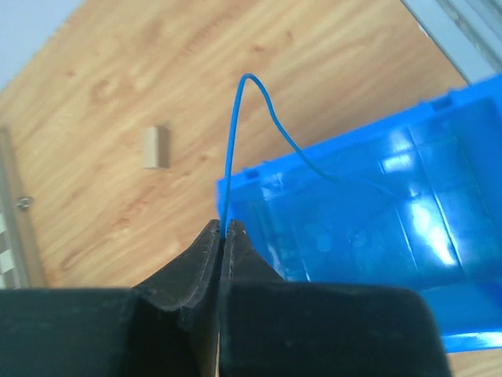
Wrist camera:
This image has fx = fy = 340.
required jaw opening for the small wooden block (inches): 1.2
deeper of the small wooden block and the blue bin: small wooden block
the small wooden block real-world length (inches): 2.0
